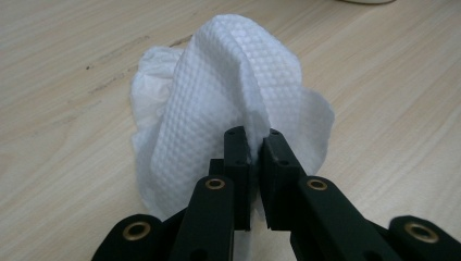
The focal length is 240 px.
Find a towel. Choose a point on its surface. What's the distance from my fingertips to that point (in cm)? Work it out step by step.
Where the fingertips would meet: pixel (250, 146), depth ≈ 11.4 cm
Towel: pixel (217, 92), depth ≈ 11.8 cm
Ahead = object depth - fingertip depth = 11.8 - 11.4 = 0.4 cm
Right of the fingertips ≈ -1.6 cm
Down from the fingertips ≈ -2.6 cm
Total distance = sqrt(ahead^2 + right^2 + down^2) = sqrt(0.4^2 + (-1.6)^2 + (-2.6)^2) = 3.1 cm
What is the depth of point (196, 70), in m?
0.127
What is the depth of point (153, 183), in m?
0.121
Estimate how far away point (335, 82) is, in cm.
18.0
